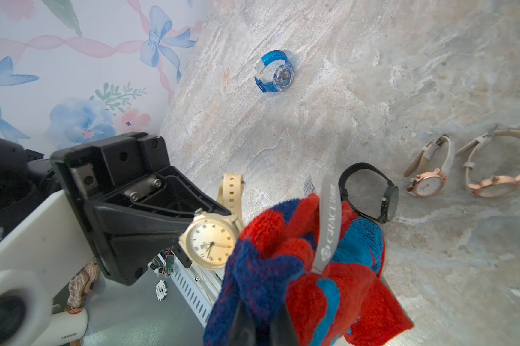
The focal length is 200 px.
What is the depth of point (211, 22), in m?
0.555
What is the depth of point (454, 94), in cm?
23.9
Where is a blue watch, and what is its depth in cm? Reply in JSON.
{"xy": [277, 74], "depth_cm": 34.6}
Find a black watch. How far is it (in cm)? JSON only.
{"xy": [389, 199], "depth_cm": 22.2}
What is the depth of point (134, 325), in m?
0.486
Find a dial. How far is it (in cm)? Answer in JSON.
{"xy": [209, 244], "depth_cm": 11.8}
